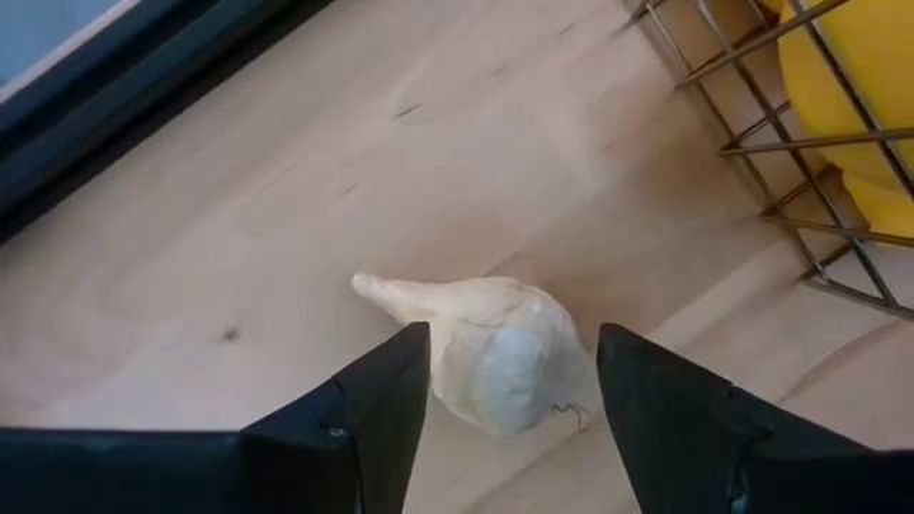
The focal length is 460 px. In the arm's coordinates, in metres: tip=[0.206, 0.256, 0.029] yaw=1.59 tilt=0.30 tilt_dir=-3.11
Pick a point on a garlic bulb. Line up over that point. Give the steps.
Garlic bulb: at (491, 354)
Where the gripper would land: (503, 342)
Offset right in the image ≈ -0.002 m
Offset up in the image ≈ -0.002 m
Image right, in the arm's axes = (cos(yaw), sin(yaw)) = (cos(1.59), sin(1.59)) = (-0.019, 1.000)
Image up, in the arm's axes = (-sin(yaw), cos(yaw)) = (-1.000, -0.019)
Move = offset right * image right + offset up * image up = -0.002 * (-0.019, 1.000) + (-0.002) * (-1.000, -0.019) = (0.002, -0.002) m
Goal = tip + move = (0.206, 0.256) + (0.002, -0.002) = (0.208, 0.254) m
Length of the move = sqrt(0.002^2 + (-0.002)^2) = 0.003 m
Lined up before the move (within 0.02 m)? 0.003 < 0.02, so yes
